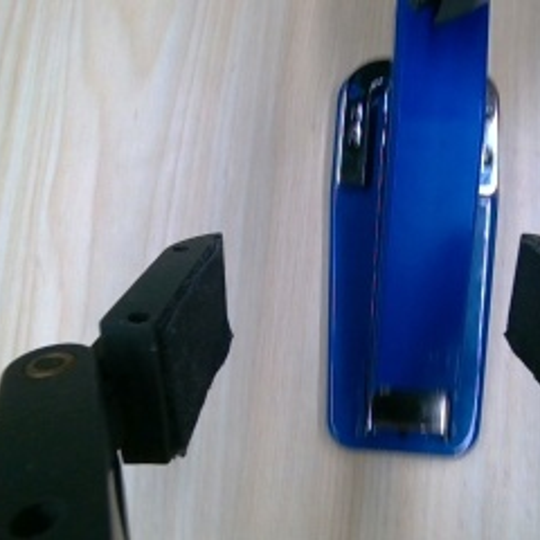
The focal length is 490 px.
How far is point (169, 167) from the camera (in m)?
0.181
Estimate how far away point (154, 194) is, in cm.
17.9
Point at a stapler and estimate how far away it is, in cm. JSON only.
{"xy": [415, 174], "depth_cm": 12.2}
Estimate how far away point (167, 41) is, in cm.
19.0
